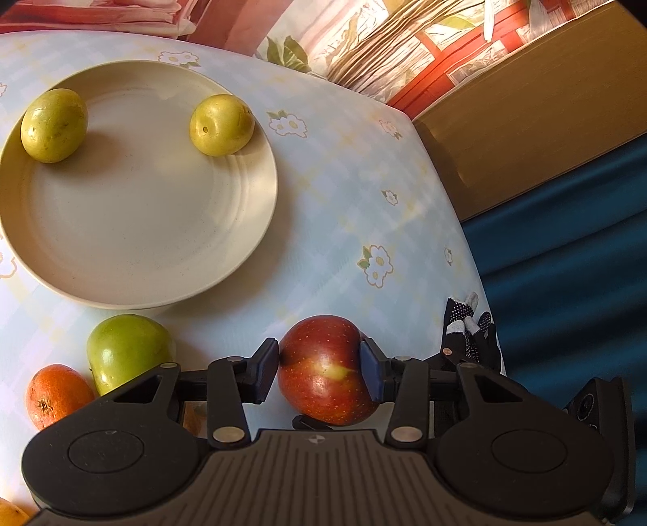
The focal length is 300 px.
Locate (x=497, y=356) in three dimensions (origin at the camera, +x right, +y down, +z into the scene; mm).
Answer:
(236, 109, 339)

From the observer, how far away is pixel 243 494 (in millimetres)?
43

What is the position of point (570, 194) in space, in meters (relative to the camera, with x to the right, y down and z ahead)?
(0.588, -0.184, 0.505)

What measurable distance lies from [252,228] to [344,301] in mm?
97

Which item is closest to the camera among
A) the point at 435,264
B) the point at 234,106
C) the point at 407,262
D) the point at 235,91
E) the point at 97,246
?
the point at 97,246

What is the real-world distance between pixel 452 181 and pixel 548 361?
49.0 centimetres

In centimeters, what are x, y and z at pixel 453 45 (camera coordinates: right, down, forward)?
(25.1, -42.3, 40.1)

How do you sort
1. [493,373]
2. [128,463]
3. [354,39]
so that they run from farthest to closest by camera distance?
[354,39] > [493,373] > [128,463]

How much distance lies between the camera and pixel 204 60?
9.50 inches

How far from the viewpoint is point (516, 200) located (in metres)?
0.633

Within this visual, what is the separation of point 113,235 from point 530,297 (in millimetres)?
721

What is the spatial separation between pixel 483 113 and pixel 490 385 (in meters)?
0.668

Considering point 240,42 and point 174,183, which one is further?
point 240,42

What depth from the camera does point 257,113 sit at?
258mm

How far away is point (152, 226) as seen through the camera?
0.167m

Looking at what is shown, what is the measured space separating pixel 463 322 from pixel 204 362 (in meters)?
0.257

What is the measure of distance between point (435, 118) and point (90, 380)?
73.4 cm

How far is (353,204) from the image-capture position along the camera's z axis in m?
0.290

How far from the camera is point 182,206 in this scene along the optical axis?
0.599 feet

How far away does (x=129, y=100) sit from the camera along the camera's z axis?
17.2 centimetres

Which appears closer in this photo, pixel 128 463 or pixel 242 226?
pixel 128 463

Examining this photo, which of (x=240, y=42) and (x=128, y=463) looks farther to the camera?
(x=240, y=42)

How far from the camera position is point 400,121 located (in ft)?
1.479
